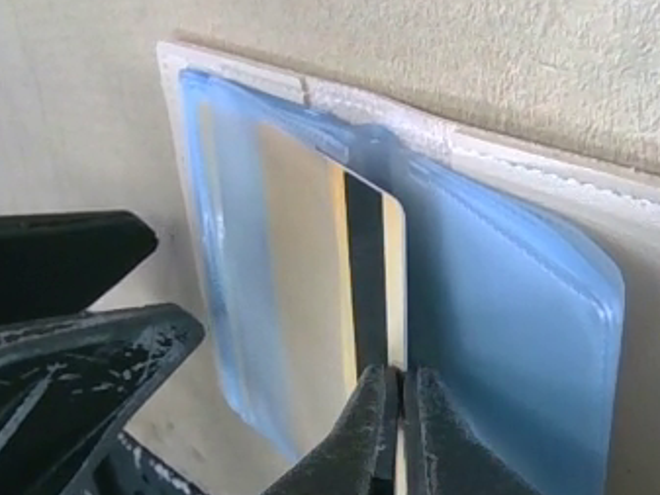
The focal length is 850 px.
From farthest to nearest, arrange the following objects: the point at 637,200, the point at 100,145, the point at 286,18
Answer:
1. the point at 100,145
2. the point at 286,18
3. the point at 637,200

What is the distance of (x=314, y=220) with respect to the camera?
17.8 cm

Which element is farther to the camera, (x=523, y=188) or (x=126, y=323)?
(x=126, y=323)

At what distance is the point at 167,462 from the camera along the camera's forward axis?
1.106 ft

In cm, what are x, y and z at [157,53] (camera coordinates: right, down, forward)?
(-4.2, -4.8, 21.8)

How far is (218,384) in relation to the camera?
263mm

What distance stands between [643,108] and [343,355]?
9.4cm

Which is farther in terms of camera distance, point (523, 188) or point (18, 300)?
point (18, 300)

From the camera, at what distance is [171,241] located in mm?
254

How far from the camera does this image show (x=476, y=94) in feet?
0.443

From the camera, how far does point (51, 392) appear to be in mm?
198

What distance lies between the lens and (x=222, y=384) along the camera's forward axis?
0.255 metres

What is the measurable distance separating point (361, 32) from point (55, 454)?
125mm

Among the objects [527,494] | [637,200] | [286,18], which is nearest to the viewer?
[527,494]

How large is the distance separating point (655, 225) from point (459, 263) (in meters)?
0.039

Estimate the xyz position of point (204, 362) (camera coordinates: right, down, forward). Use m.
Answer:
(-0.038, 0.036, 0.267)

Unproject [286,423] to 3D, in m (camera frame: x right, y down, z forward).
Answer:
(-0.011, 0.047, 0.226)

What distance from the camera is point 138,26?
0.222m

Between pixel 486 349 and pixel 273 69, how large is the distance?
74 mm

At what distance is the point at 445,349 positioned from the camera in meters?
0.153

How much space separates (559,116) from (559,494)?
6.4cm

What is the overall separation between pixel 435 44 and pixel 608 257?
4.5 cm
